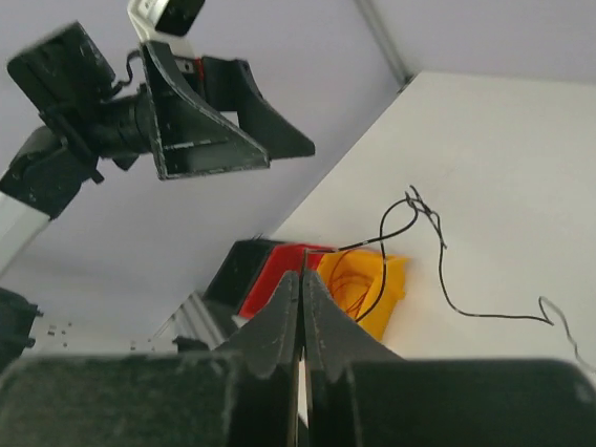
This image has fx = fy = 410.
closest between the surface at <353, 322> and the surface at <576, 333> = surface at <353, 322>
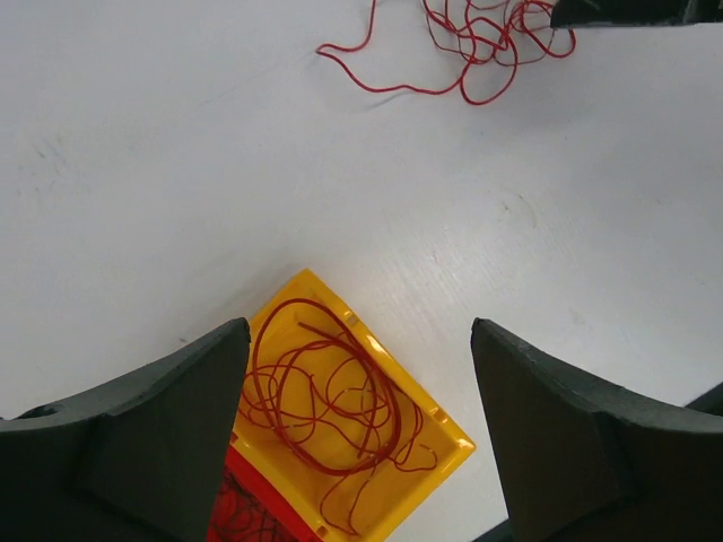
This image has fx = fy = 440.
closest between the surface at <632, 404> and the surface at <342, 159> = surface at <632, 404>
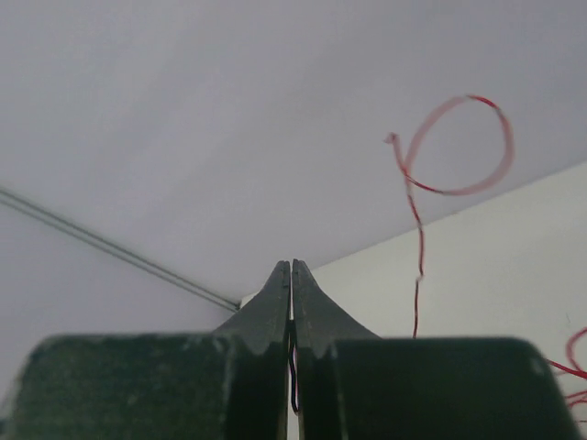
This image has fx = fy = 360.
closest between the surface at <156, 103> and the surface at <16, 250> = surface at <156, 103>
